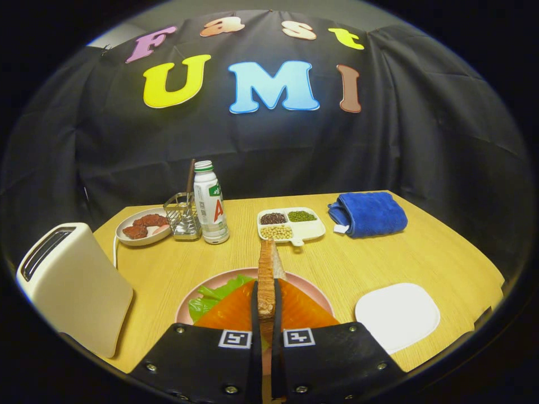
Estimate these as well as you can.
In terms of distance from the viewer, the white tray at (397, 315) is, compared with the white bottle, closer.
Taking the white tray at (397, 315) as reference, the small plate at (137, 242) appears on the left side in the photo.
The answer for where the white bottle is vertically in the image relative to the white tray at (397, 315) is up.
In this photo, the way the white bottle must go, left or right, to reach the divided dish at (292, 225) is right.
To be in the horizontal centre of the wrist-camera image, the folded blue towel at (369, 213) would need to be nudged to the left.
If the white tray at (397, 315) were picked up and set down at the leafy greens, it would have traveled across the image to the left.
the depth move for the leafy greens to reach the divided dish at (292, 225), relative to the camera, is farther
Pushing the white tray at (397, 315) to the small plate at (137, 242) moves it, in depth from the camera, farther
